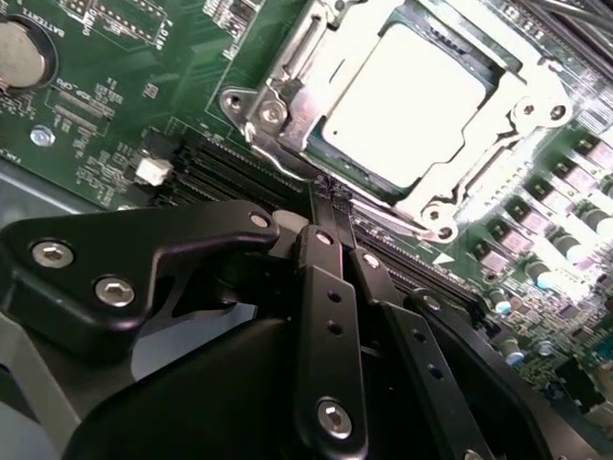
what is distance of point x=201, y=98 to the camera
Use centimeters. 14.3cm
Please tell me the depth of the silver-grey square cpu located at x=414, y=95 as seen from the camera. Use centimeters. 13.6cm
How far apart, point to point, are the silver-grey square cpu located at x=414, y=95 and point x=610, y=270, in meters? 0.118m
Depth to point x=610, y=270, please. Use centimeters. 18.1cm
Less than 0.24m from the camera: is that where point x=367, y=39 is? yes
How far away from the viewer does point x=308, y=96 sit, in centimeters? 13.6cm
